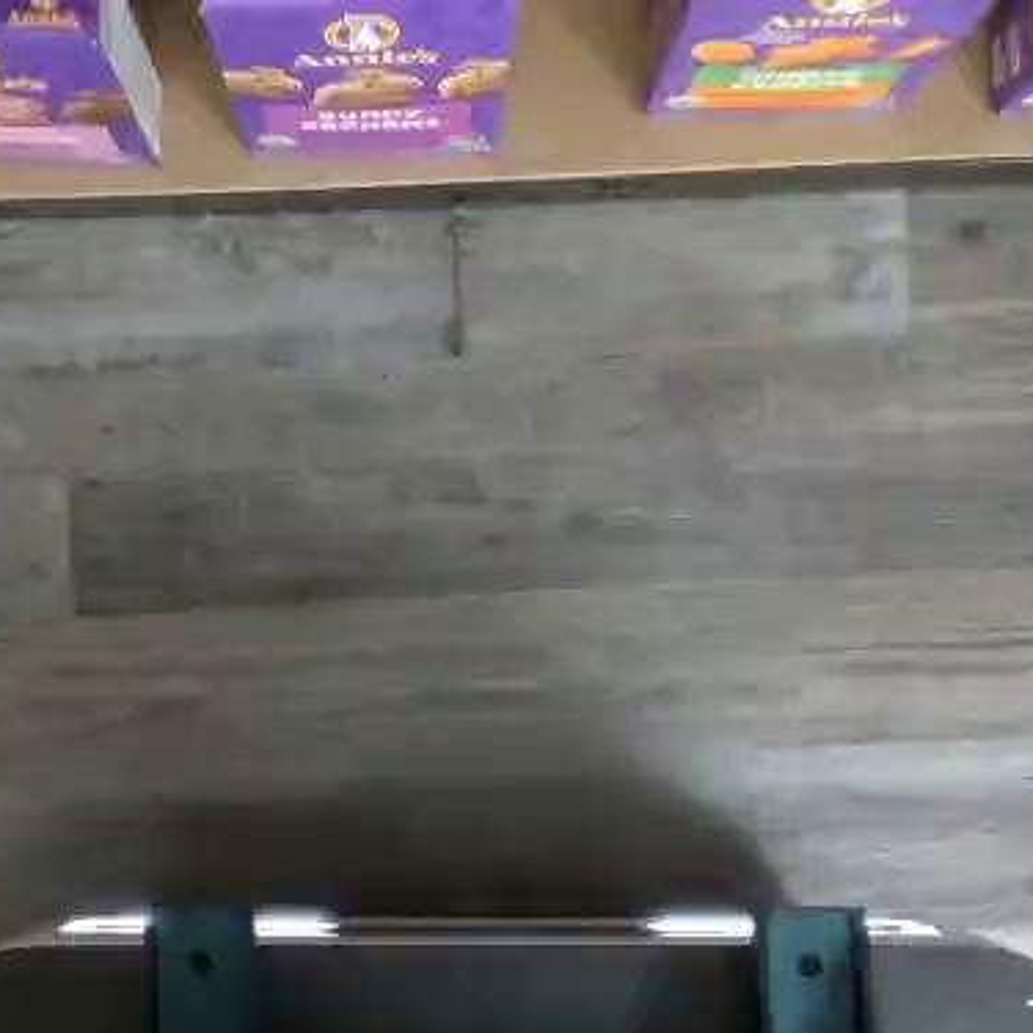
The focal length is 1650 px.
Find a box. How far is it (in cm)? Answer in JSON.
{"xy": [326, 81], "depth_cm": 80.7}
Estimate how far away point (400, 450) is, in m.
0.99
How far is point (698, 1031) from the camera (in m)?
0.65
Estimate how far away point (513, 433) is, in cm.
98.7
